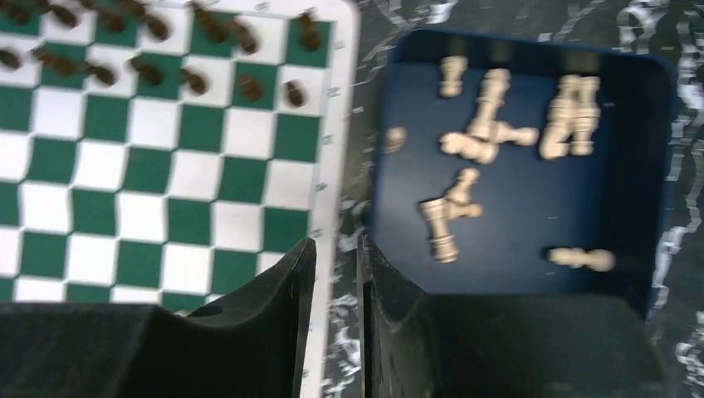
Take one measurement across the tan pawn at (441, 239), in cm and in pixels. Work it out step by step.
True size ≈ 4.8 cm
Edges: (431, 200), (447, 262)
Size in the image = √((447 − 431)² + (262 − 200)²) = 64 px
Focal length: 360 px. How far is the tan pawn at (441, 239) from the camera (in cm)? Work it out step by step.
Depth = focal length × true size ÷ size in the image = 360 × 4.8 ÷ 64 = 27.0 cm
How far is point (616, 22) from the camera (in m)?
0.283
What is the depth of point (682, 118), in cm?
28.4
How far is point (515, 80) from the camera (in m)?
0.278
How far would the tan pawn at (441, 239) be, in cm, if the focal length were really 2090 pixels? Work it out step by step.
Depth = focal length × true size ÷ size in the image = 2090 × 4.8 ÷ 64 = 156.8 cm
